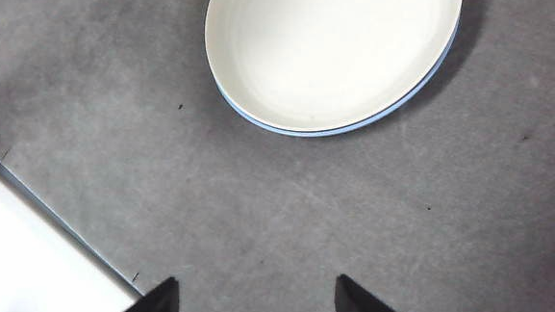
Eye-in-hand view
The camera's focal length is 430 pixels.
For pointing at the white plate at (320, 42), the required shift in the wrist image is up.
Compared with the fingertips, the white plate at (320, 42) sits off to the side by 2.2 inches to the right.
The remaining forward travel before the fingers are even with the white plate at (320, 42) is 10.9 inches.
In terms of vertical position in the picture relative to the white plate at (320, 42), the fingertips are further down.
